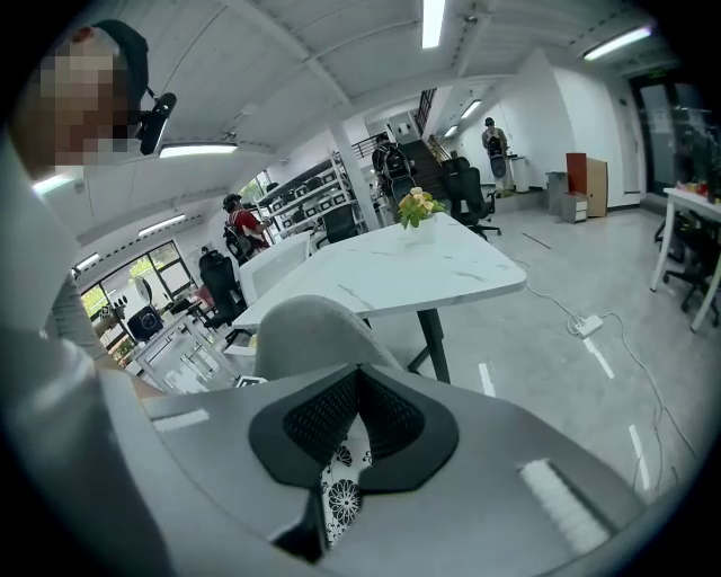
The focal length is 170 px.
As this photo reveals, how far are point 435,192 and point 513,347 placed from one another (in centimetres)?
556.2

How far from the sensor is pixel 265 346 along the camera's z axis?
1.091ft

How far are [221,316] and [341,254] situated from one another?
186.5 cm

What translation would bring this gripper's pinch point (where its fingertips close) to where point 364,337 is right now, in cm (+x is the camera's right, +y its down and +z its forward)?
(1.2, 2.8, 13.5)

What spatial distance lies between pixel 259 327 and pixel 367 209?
10.805ft

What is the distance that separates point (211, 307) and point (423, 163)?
746.6 centimetres

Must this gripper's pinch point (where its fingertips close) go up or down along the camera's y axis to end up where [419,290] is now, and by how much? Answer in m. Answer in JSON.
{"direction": "up", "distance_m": 0.040}

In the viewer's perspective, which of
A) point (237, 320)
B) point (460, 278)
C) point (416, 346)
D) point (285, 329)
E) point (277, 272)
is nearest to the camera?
point (460, 278)

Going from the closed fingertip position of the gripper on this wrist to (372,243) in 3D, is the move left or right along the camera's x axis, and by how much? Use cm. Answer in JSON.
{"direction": "right", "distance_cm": 5.0}

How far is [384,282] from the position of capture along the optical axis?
34.3 cm

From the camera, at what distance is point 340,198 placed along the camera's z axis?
2.916m

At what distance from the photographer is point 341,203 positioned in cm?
294.5

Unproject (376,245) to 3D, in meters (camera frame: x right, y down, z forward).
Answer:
(0.057, -0.137, 0.619)

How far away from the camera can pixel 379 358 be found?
0.235 m

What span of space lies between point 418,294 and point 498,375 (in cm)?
86.4

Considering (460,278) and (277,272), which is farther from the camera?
(277,272)

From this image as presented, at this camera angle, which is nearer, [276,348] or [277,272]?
[276,348]

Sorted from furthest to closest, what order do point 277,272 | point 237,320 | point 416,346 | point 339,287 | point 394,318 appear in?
point 394,318 → point 416,346 → point 277,272 → point 237,320 → point 339,287

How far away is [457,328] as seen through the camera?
3.434 feet

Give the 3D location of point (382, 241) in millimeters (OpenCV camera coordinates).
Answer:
(80, -154, 635)

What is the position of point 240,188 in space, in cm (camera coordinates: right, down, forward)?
(-321.4, -249.0, 365.5)

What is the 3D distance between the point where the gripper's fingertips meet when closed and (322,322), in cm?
17.7

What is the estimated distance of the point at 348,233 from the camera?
2325 millimetres

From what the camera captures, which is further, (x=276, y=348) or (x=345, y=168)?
(x=345, y=168)

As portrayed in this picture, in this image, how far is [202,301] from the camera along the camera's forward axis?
2.573 meters

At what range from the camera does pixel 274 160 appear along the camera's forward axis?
315.1cm

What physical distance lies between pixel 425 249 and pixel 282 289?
478 millimetres
